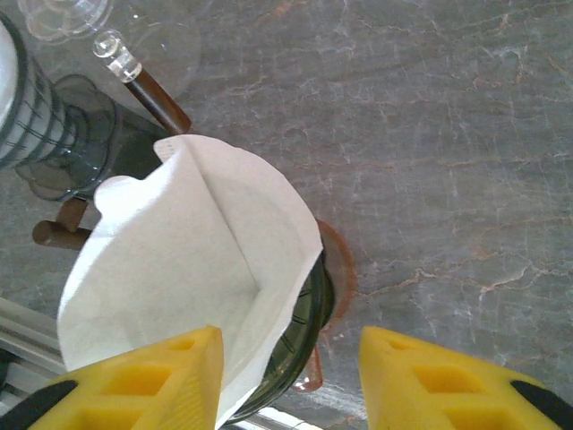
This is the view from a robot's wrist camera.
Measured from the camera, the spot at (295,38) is 33 cm away.
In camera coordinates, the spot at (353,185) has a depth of 30 cm.
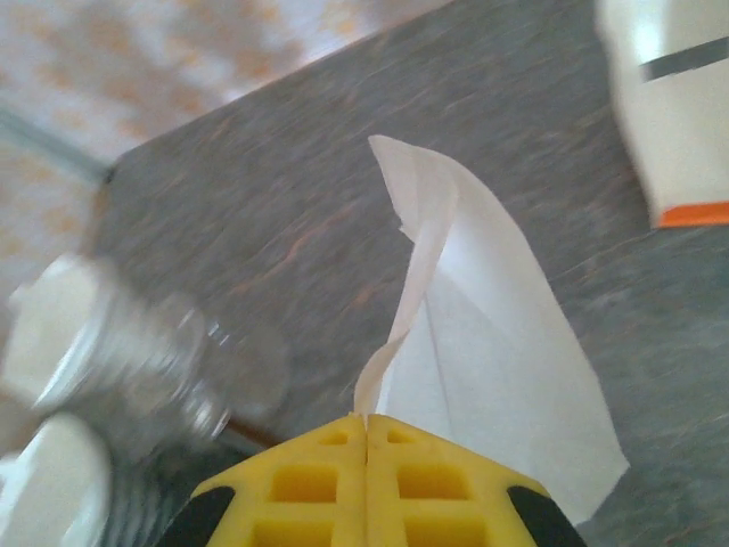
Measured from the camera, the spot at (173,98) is 68 cm away.
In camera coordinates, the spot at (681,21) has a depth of 32 cm.
